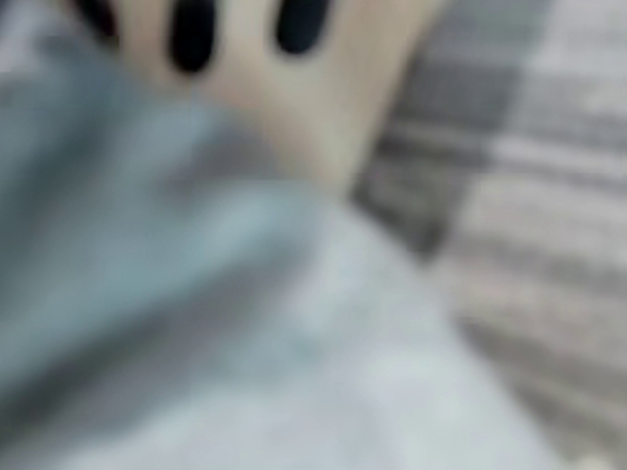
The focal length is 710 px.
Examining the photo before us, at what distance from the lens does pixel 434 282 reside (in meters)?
0.393

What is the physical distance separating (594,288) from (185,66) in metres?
0.274

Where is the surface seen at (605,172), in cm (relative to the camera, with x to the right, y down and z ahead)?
(14.0, -3.3, 39.0)

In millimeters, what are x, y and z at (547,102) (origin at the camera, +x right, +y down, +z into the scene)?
(123, -73, 418)

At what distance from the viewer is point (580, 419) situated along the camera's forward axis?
34.5 centimetres

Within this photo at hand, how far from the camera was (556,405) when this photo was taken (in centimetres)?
35.0

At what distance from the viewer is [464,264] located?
39.3cm

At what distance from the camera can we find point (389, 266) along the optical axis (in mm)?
130

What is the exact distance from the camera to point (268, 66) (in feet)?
0.873

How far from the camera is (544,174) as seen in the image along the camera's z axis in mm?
400

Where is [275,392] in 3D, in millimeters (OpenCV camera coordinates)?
(-6, 23, 109)

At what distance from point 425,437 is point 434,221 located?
0.306m

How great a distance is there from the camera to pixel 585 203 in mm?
386

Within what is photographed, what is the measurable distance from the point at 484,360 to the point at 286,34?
266 mm

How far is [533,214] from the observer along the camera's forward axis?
1.285 feet
